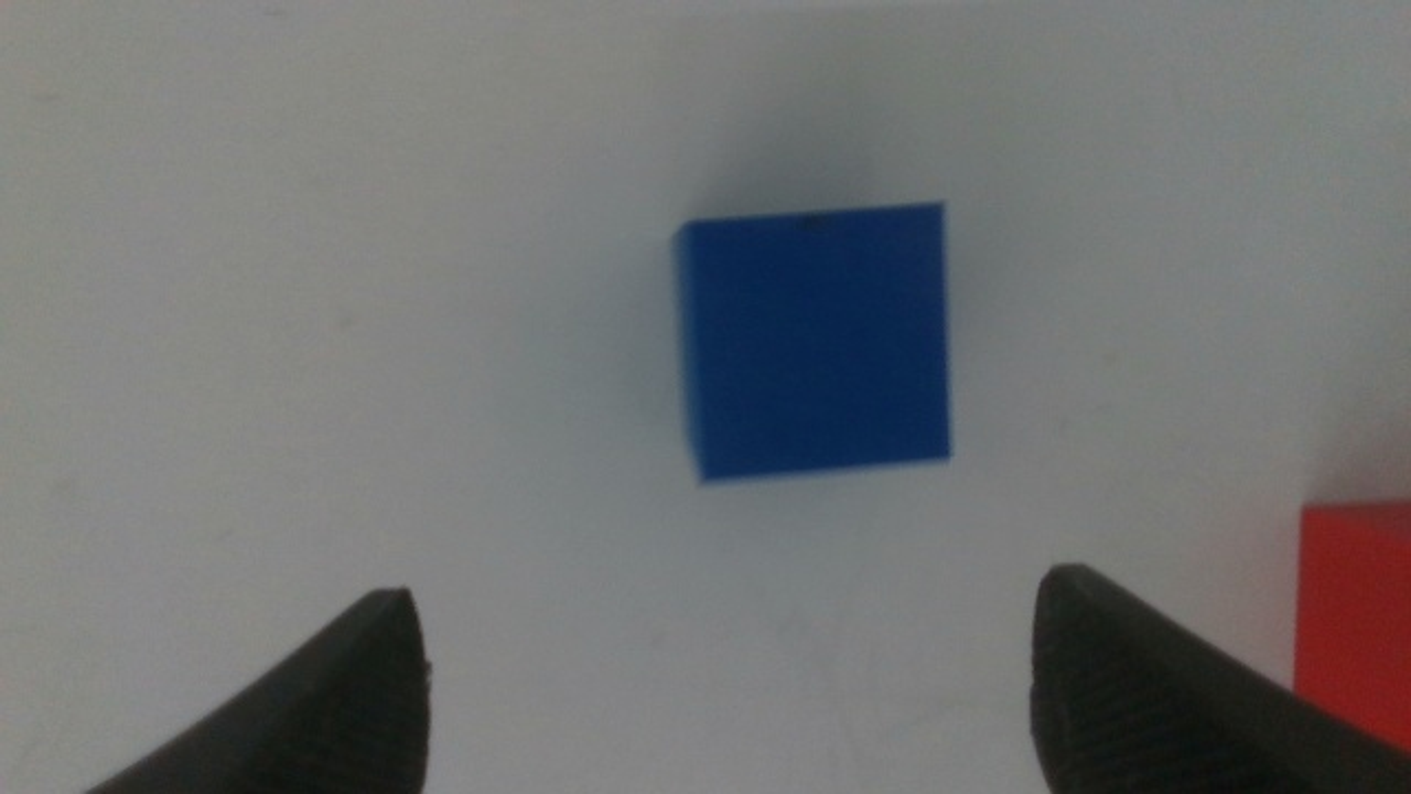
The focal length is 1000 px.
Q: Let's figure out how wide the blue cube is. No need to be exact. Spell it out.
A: fifty-one millimetres
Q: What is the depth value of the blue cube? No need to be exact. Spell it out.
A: one hundred ninety-two millimetres
